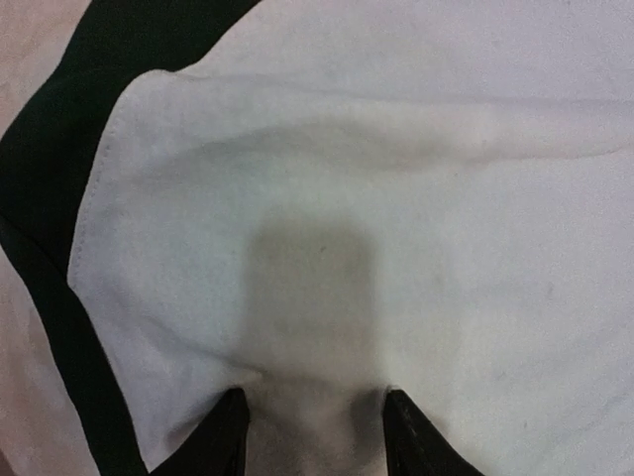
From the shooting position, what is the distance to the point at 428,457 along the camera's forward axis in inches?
2.28

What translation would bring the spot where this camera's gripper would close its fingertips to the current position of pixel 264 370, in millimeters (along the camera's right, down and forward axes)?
(-15, -11, 3)

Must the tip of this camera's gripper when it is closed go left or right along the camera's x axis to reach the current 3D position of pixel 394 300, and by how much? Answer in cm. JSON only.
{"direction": "right", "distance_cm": 2.3}

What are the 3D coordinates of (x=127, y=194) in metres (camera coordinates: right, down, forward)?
(-0.061, -0.012, 0.099)

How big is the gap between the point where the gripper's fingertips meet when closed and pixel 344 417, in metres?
0.01

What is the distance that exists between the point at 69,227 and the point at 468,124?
0.463 feet

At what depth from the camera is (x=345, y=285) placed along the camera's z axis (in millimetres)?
97

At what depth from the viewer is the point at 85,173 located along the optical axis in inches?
3.86

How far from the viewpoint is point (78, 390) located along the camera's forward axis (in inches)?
3.73

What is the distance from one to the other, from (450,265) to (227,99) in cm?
8.7

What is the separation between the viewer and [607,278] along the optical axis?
0.322 ft

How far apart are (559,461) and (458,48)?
0.17 metres

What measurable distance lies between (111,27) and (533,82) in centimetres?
17.0

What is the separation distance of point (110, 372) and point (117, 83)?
0.10m

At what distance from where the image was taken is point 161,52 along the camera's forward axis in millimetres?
102

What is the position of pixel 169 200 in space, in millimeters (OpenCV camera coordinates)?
(-45, -10, 99)

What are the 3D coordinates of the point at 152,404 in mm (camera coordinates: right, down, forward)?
(-55, 58, 95)

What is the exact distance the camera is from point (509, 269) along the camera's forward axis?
98 mm

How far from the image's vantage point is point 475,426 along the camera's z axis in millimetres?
94

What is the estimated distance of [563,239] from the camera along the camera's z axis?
0.325 ft

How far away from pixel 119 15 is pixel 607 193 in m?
0.21

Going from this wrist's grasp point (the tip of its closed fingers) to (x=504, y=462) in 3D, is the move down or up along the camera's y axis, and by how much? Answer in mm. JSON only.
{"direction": "down", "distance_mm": 32}
